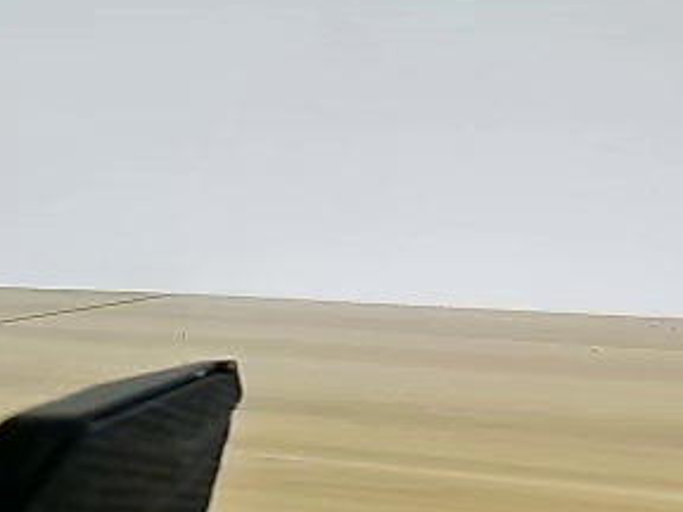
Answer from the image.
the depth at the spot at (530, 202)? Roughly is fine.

59 cm

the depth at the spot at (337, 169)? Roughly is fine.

64 cm

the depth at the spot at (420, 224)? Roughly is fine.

62 cm

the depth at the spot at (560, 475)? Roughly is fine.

28 cm

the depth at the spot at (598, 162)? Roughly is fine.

56 cm

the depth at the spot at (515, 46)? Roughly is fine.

56 cm

